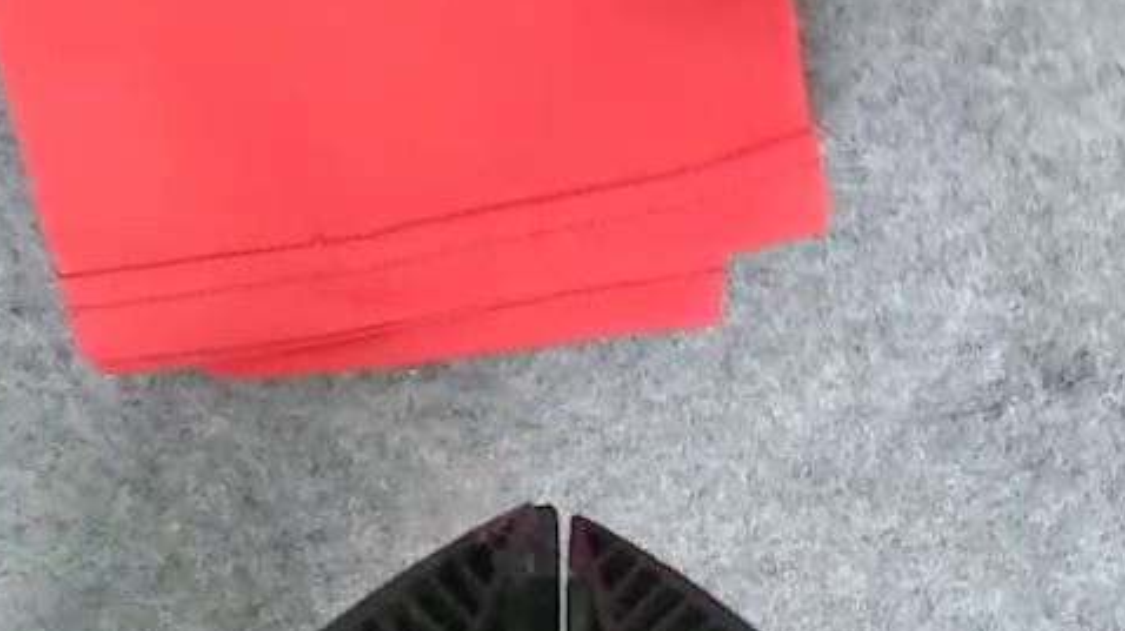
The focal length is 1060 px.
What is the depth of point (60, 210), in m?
0.204
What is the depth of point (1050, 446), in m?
0.268
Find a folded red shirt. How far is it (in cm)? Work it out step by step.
Position in the image: (375, 34)
Endpoints: (8, 88), (806, 88)
Size in pixels = 806 - 8 = 798 px
Physical size: about 14.8 cm
Depth = focal length * physical size / size in pixels = 1060 * 14.8 / 798 = 19.7 cm
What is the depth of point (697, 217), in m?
0.206
